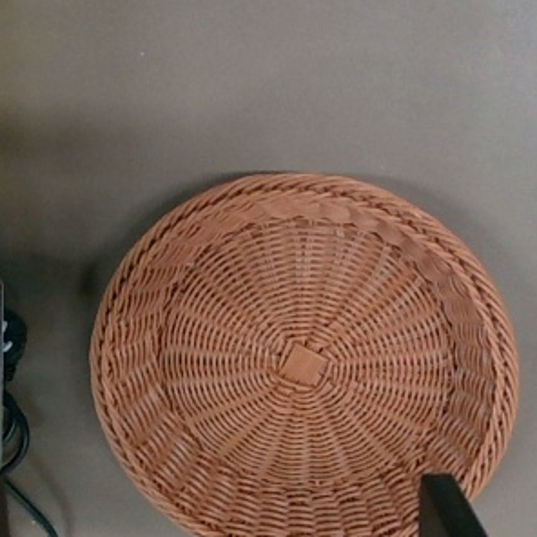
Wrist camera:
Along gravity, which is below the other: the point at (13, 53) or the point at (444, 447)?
the point at (13, 53)
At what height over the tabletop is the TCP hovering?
0.350 m
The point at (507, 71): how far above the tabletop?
0.000 m
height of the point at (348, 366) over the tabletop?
0.016 m
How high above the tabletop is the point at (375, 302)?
0.016 m
